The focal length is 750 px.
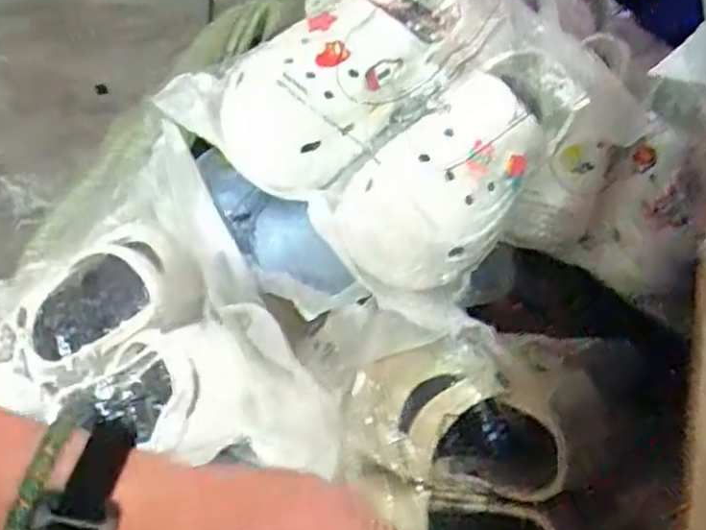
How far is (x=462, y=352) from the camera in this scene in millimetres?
551

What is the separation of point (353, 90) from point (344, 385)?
225 mm

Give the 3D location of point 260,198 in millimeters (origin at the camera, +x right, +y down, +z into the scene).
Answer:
(-78, -57, 631)

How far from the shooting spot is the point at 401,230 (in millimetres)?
548

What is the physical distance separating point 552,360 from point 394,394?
0.169 m

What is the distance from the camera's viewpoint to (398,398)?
0.549 meters

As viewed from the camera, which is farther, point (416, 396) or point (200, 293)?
point (200, 293)

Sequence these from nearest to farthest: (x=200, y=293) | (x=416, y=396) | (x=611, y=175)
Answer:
(x=416, y=396)
(x=200, y=293)
(x=611, y=175)

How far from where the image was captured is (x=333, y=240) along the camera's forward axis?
22.40 inches

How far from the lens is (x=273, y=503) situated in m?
0.333

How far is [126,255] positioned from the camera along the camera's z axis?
608mm

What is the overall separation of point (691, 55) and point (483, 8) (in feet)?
0.562

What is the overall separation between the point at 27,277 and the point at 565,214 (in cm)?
49.3

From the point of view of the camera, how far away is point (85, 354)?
58.7 centimetres

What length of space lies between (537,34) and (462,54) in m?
0.122

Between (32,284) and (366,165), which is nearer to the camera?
(366,165)

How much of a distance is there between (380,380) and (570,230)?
10.14 inches

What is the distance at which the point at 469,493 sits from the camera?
0.564 meters

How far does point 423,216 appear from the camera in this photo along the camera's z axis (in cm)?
55.3

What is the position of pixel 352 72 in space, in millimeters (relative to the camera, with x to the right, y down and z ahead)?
(-1, -145, 560)

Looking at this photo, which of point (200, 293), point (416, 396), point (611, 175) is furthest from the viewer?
point (611, 175)

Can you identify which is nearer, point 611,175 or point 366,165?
point 366,165

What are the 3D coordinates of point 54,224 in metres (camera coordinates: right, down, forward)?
(-0.285, -0.039, 0.701)
